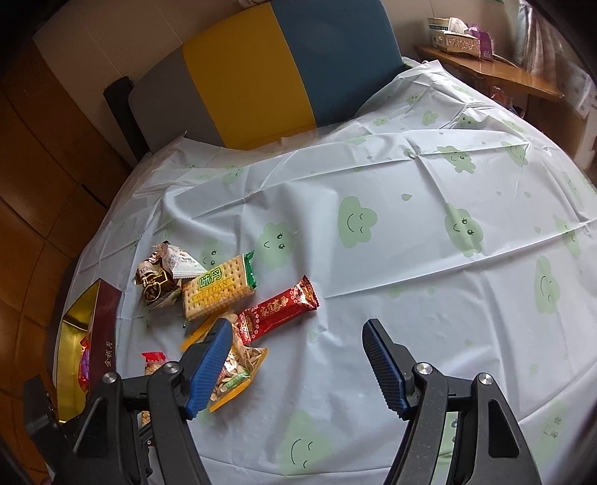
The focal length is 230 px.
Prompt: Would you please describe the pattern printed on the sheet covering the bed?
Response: The sheet is printed with green cloud-like shapes, many of which have smiling faces.

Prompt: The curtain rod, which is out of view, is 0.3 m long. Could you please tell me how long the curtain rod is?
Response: The curtain rod is 0.3 m long.

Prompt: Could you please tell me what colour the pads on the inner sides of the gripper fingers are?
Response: The pads on the gripper fingers are blue.

Prompt: what's the real distance the red candy bar at 278,308 to the spot at 429,261
(Unit: metres)
Response: Looks like 0.15m.

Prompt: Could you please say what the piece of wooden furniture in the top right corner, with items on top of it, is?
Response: A small wooden table

Prompt: Is it the cracker pack at 218,289 or the spot at 209,208 that's closer to the camera?
Response: That would be the cracker pack at 218,289.

